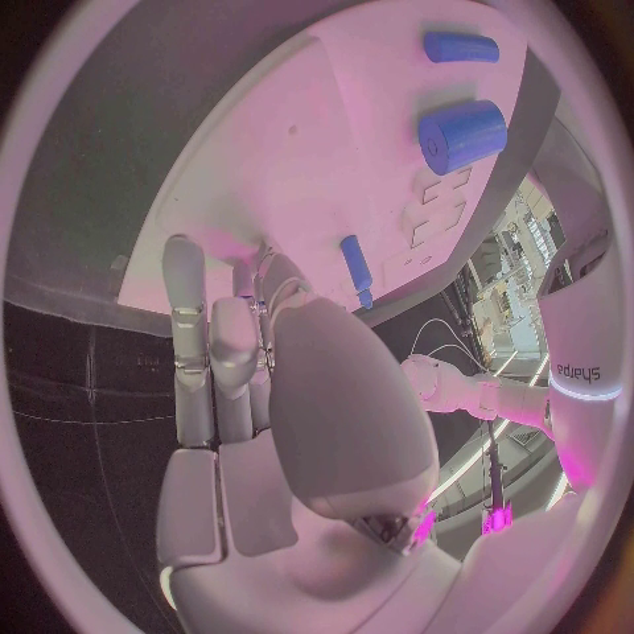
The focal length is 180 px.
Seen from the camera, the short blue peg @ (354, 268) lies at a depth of 15.0 centimetres.
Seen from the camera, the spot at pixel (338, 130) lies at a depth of 8.1 centimetres.
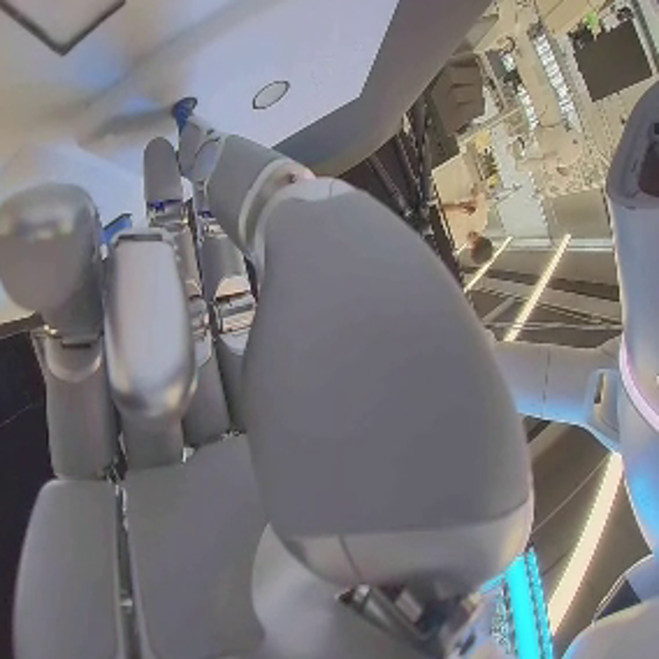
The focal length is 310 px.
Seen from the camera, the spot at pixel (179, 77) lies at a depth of 9.2 centimetres.
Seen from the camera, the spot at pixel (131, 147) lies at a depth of 11.3 centimetres.
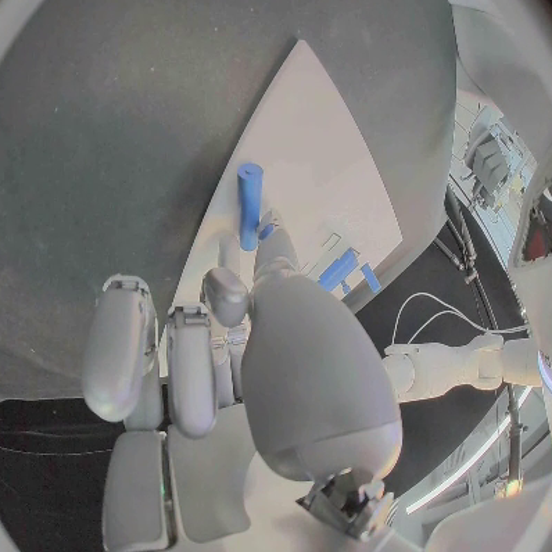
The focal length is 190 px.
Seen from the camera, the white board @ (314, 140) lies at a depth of 11.2 centimetres.
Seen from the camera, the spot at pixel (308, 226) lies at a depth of 17.1 centimetres.
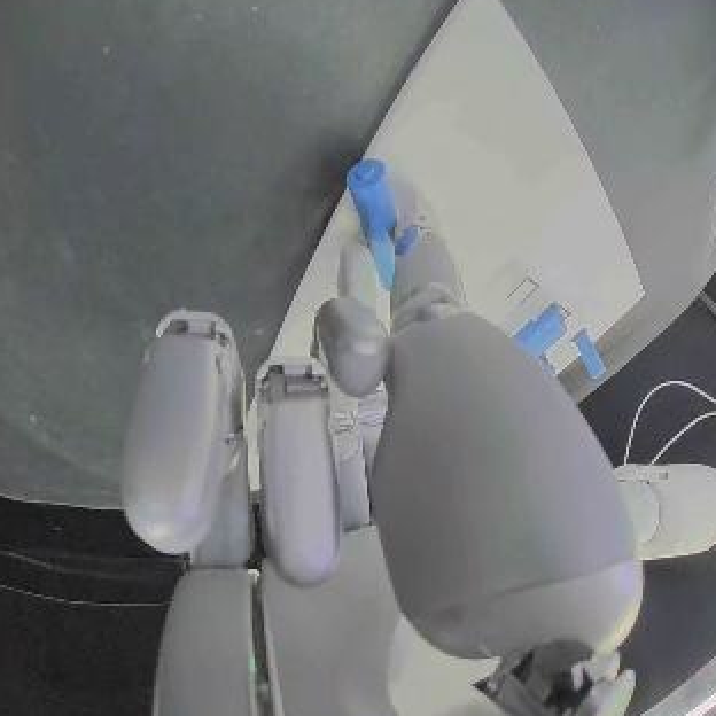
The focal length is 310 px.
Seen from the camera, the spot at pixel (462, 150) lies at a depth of 10.9 centimetres.
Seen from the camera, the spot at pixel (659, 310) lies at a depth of 36.1 centimetres.
